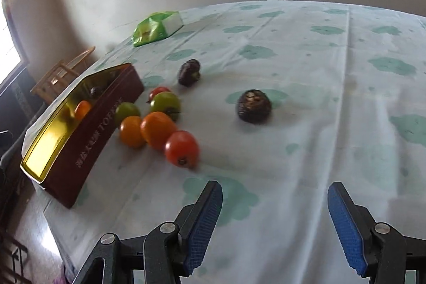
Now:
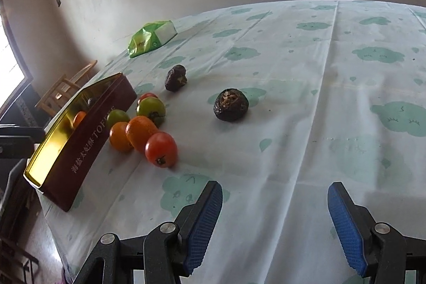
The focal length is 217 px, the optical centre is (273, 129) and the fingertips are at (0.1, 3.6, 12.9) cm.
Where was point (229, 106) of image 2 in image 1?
[254, 108]
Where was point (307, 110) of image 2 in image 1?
[331, 117]
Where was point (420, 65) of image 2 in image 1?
out of view
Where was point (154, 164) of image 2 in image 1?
[174, 163]
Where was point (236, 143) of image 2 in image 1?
[261, 146]
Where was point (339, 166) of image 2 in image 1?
[364, 174]
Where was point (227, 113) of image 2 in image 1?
[251, 115]
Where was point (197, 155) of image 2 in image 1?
[220, 156]
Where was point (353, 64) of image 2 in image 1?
[370, 74]
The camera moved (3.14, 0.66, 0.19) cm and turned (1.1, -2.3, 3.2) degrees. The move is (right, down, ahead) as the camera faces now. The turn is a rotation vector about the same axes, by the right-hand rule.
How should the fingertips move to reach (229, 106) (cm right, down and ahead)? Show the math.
Match in image 1: (254, 108)
Lens distortion: small
Without the rotation = (254, 108) rotated by (-1.1, 2.3, -3.2) degrees = (262, 113)
Parallax in x = 262 − 229 = 33 px
Pixels from centre = 262 − 273 = -11 px
Depth = (focal length × move right − pixels from centre × move ahead) / parallax = (217 × 3.14 − (-11) × 0.19) / 33 = (681.38 − (-2.09)) / 33 = 683.47 / 33 = 20.7 cm
Right of the camera = (x − centre x) × depth / focal length = (229 − 273) × 20.7 / 217 = -4.2 cm
Down from the camera = (y − centre y) × depth / focal length = (106 − 129) × 20.7 / 217 = -2.2 cm
From the fingertips = (right, down, depth) − fingertips = (-4.2, -2.2, 20.7) − (0.1, 3.6, 12.9) = (-4.3, -5.8, 7.8) cm
Between the fingers? no
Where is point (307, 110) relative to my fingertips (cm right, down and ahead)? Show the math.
Match in image 1: (331, 117)
Lens distortion: small
Without the rotation = (331, 117) rotated by (-1.1, 2.3, -3.2) degrees = (340, 118)
Parallax in x = 340 − 307 = 33 px
Pixels from centre = 340 − 273 = 67 px
Depth = (focal length × move right − pixels from centre × move ahead) / parallax = (217 × 3.14 − 67 × 0.19) / 33 = (681.38 − 12.73) / 33 = 668.65 / 33 = 20.3 cm
Right of the camera = (x − centre x) × depth / focal length = (307 − 273) × 20.3 / 217 = 3.2 cm
Down from the camera = (y − centre y) × depth / focal length = (110 − 129) × 20.3 / 217 = -1.8 cm
From the fingertips = (right, down, depth) − fingertips = (3.2, -1.8, 20.3) − (0.1, 3.6, 12.9) = (3.1, -5.4, 7.4) cm
Between the fingers? no
